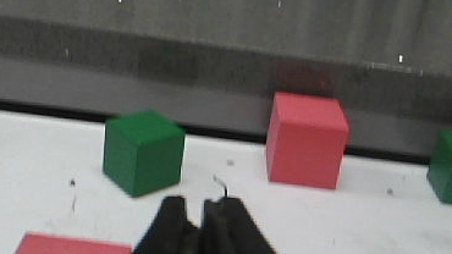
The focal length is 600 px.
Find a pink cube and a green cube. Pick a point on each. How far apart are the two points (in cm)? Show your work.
Pink cube: pixel (309, 125), depth ≈ 50.4 cm
Green cube: pixel (143, 143), depth ≈ 46.2 cm
Gap in the image plane ≈ 13.6 cm
Depth gap = 50.4 - 46.2 = 4.2 cm
Distance = √(gap in the image plane² + depth gap²) = √(13.6² + 4.2²) = 14.2 cm
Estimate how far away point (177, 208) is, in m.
0.118
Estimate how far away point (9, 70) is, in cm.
57.9
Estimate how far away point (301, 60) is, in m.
0.558
